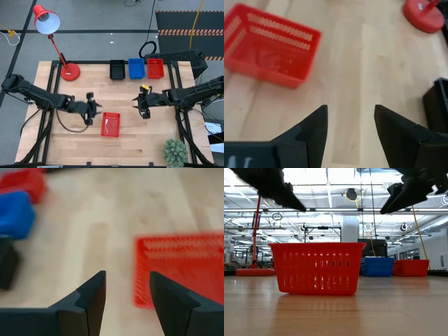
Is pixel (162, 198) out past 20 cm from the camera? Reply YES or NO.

YES.

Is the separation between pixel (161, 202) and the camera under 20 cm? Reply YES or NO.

NO.

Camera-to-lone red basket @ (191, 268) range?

In camera coordinates, the lone red basket @ (191, 268) has a depth of 25.8 cm.

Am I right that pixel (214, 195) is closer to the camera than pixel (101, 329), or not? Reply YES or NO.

NO.

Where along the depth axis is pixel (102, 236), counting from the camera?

The estimated depth of pixel (102, 236) from the camera is 34.5 cm.

